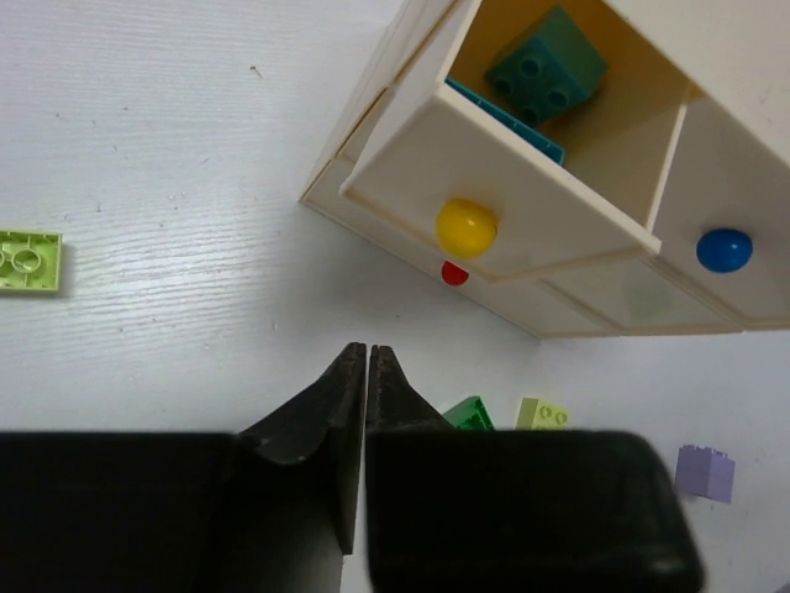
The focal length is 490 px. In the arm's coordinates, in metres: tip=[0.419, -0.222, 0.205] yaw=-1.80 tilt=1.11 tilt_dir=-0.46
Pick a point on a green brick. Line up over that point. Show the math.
Green brick: at (465, 412)
Going straight down, the gripper lands at: (262, 372)
Gap right in the picture ≈ -0.004 m
Gap up in the picture ≈ -0.014 m
Picture right, in the arm's axes = (cos(yaw), sin(yaw)) = (cos(-1.80), sin(-1.80)) = (-0.227, -0.974)
Picture up, in the arm's axes = (-sin(yaw), cos(yaw)) = (0.974, -0.227)
Move = gap right × picture right + gap up × picture up = -0.004 × (-0.227, -0.974) + (-0.014) × (0.974, -0.227) = (-0.013, 0.007) m
Target = tip + move = (0.419, -0.222) + (-0.013, 0.007) = (0.406, -0.215) m
Length of the move = √((-0.013)² + 0.007²) = 0.015 m
Lined up already (within 0.02 m)? 0.015 < 0.02, so yes
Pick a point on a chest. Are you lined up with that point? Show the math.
Chest: at (582, 292)
Going straight down, the gripper lands at: (262, 372)
Gap right in the picture ≈ 0.171 m
Gap up in the picture ≈ 0.047 m
Picture right, in the arm's axes = (cos(yaw), sin(yaw)) = (cos(-1.80), sin(-1.80)) = (-0.227, -0.974)
Picture up, in the arm's axes = (-sin(yaw), cos(yaw)) = (0.974, -0.227)
Move = gap right × picture right + gap up × picture up = 0.171 × (-0.227, -0.974) + 0.047 × (0.974, -0.227) = (0.007, -0.177) m
Target = tip + move = (0.419, -0.222) + (0.007, -0.177) = (0.426, -0.399) m
Length of the move = √(0.007² + (-0.177)²) = 0.177 m
Lined up (within 0.02 m)? 0.177 ≥ 0.02, so no
